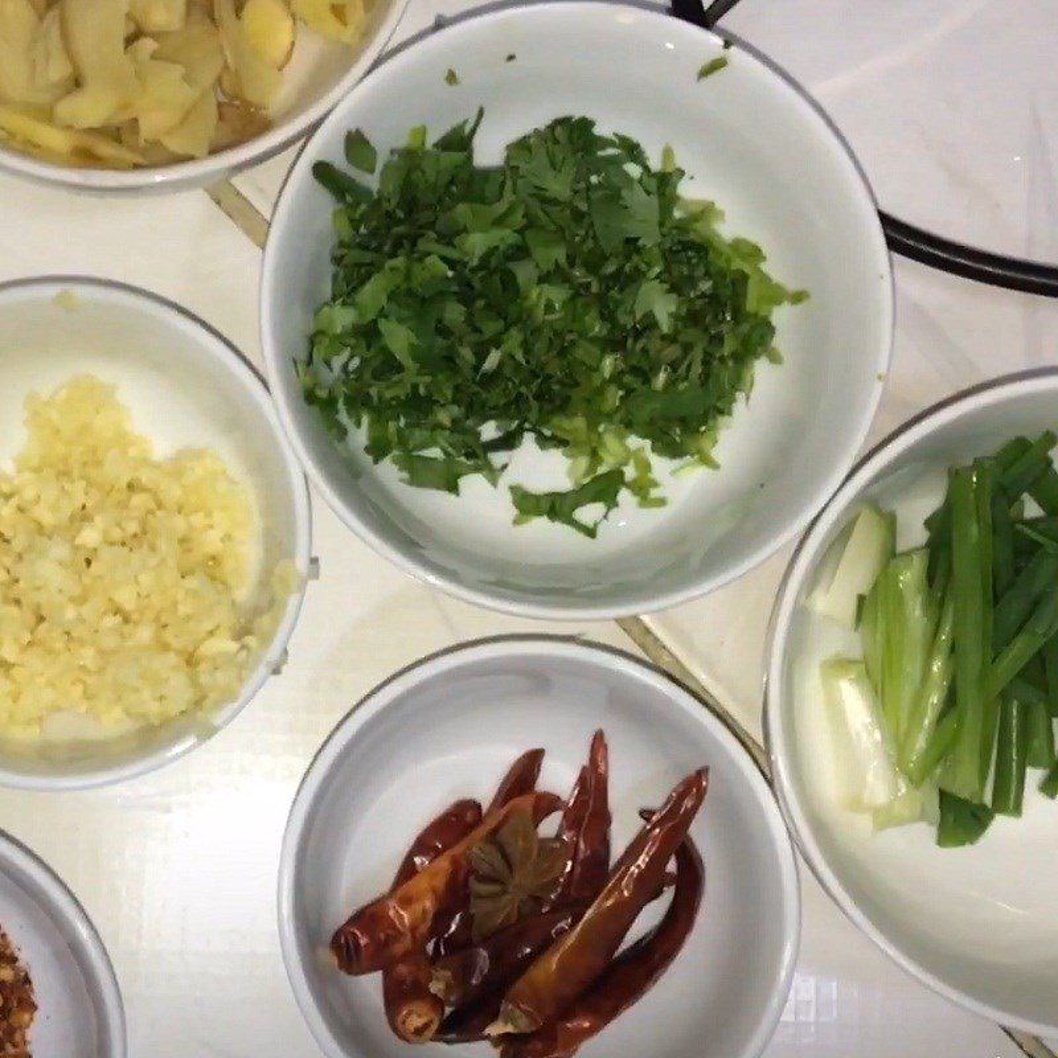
### how far away is the green herb leaf @ (570, 501) from the camera in this shot
[m]
around 0.338 m

### how far away is the star anise from the camera in this shot
[m]
around 0.338 m

### how far away is the white scallion stalk @ (865, 749) from the camera in this shot
[m]
around 0.351 m

